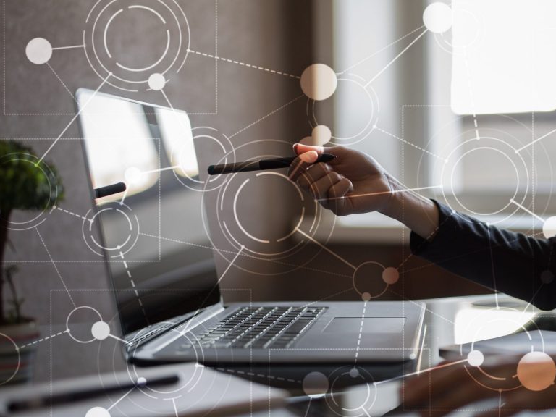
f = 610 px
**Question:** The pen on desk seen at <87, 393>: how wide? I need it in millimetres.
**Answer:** That'd be about 8 millimetres.

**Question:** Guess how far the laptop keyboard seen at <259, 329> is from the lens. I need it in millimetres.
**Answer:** It's 597 millimetres away.

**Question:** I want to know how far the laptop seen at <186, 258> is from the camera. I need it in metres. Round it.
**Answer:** 0.62 metres from the camera.

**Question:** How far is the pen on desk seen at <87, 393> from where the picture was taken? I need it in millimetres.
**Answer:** Estimated at 567 millimetres.

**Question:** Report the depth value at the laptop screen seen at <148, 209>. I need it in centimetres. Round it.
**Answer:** It's about 59 centimetres away.

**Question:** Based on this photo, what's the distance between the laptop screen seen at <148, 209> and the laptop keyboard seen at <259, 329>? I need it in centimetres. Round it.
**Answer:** Somewhere around 16 centimetres.

